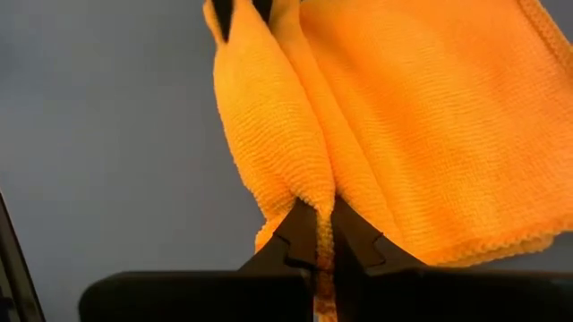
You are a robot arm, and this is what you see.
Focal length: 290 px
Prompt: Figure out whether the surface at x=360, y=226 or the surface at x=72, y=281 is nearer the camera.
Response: The surface at x=360, y=226.

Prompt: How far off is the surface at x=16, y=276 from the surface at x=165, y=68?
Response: 163 mm.

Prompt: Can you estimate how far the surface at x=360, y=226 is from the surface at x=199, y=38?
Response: 154 mm.

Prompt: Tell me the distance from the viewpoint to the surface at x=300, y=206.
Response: 98 mm.

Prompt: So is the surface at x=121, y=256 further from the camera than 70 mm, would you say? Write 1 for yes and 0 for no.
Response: 1

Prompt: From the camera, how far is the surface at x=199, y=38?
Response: 178 mm.

